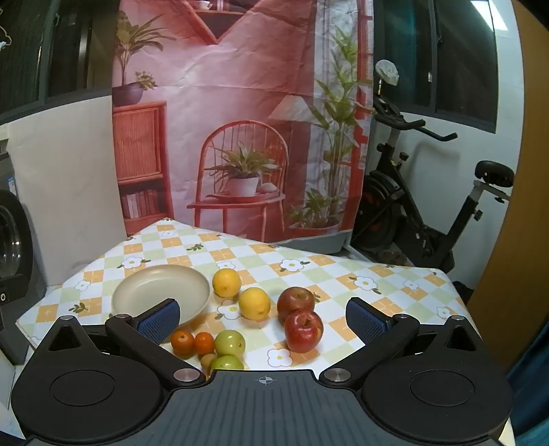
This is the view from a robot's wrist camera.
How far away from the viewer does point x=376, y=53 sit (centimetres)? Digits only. 142.5
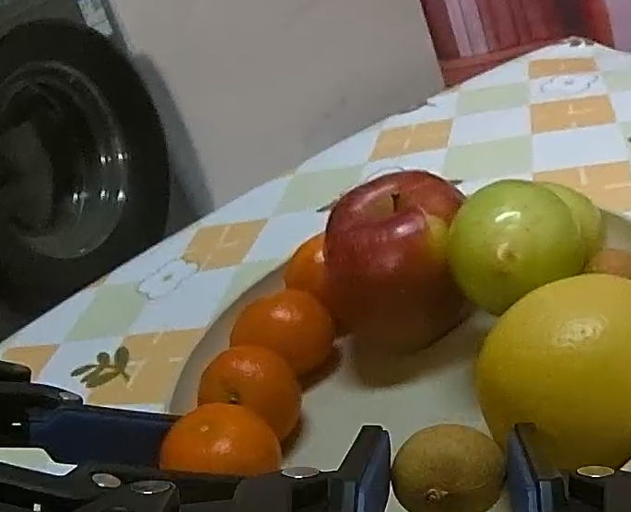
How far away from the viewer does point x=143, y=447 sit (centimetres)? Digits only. 20.8
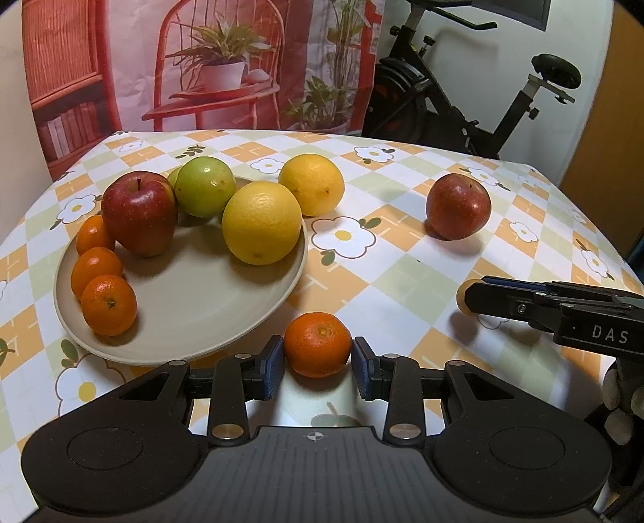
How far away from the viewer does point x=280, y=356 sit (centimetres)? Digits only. 13.7
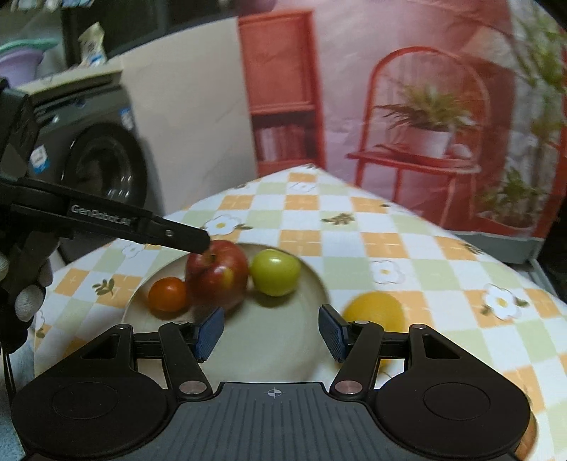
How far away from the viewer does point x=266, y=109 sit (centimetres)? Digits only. 67.3
